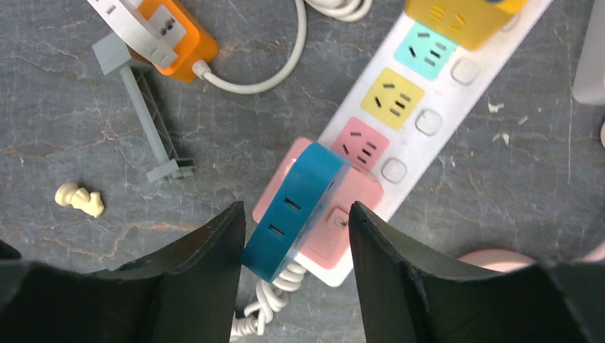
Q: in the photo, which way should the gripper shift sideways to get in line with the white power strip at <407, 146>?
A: right
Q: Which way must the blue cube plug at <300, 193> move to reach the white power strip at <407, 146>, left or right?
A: right
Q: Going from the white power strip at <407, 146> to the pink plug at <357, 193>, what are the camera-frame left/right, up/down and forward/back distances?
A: left: 0.04m; down: 0.03m; back: 0.03m
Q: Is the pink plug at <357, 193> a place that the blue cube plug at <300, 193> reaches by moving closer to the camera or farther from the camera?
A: farther
